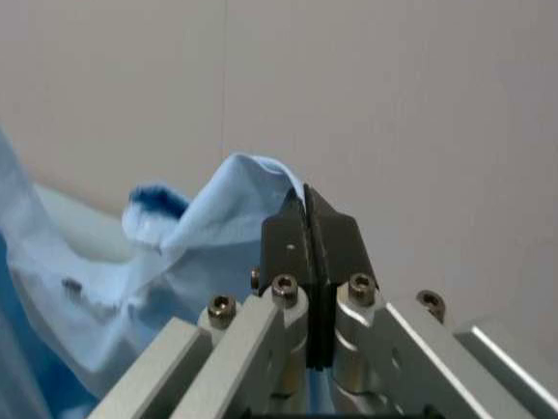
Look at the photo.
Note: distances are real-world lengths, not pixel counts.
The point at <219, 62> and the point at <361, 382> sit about 60.4 centimetres from each other.
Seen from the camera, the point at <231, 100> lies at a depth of 63.4 centimetres.
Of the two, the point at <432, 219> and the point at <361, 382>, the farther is the point at <432, 219>.
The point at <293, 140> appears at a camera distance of 61.2 centimetres.
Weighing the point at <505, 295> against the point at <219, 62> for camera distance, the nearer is the point at <505, 295>.
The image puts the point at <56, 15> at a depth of 73.2 centimetres.
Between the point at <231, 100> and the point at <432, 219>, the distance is 41.5 centimetres.
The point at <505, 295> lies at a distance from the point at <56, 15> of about 104.4 centimetres.
